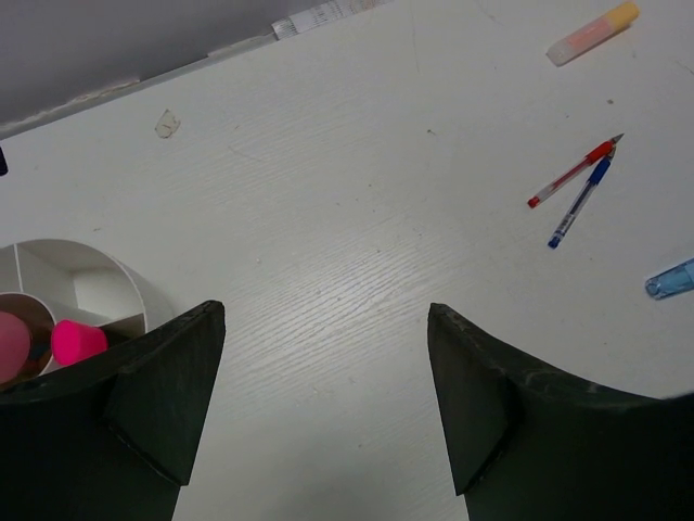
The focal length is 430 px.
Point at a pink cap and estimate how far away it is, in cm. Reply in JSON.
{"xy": [76, 342], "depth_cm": 23.9}
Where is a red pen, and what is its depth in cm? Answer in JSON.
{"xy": [608, 145], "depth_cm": 43.7}
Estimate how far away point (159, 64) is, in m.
0.462
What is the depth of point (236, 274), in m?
0.387
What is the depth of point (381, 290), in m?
0.388
